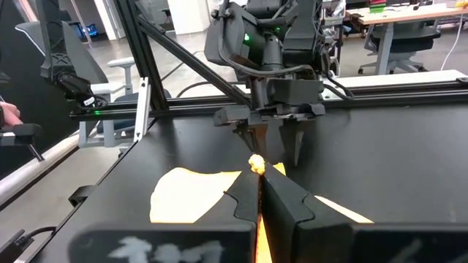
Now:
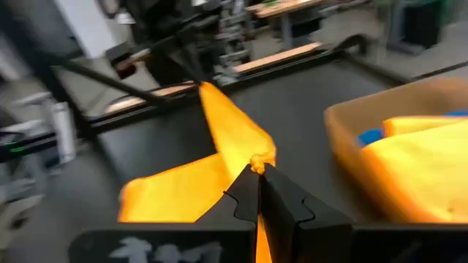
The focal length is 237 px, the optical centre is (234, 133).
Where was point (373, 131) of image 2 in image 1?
out of view
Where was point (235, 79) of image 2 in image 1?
[340, 96]
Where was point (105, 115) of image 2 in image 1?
[182, 100]
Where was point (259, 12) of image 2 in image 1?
[362, 18]
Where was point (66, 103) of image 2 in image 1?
[147, 78]
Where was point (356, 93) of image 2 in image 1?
out of view
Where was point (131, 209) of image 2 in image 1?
hidden
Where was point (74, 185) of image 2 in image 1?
[136, 174]
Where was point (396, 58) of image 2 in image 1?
out of view
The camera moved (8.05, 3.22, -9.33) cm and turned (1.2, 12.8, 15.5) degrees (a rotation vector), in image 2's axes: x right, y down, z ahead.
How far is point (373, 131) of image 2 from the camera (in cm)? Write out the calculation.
Same point in image 1: out of view, so can't triangulate
Depth by eye ~ 31.4 cm
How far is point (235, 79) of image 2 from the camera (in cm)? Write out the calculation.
Same point in image 1: (340, 96)
Lens distortion: small
Corrected for the turn = (340, 96) rotated by (-1.2, -12.8, -15.5) degrees = (270, 85)
Disparity in x = 270 - 235 = 35 px
Pixels from centre = 270 - 234 = 36 px
Depth = (focal length * move right - pixels from centre * move ahead) / disparity = (237 * 8.05 - 36 * (-9.33)) / 35 = (1907.85 - (-335.88)) / 35 = 2243.73 / 35 = 64.1 cm
